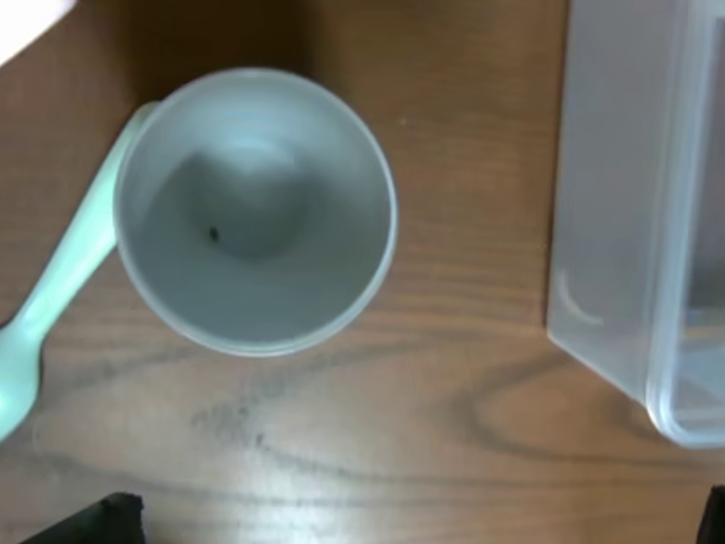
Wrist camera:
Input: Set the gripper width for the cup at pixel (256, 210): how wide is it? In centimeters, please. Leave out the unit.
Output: 7.4
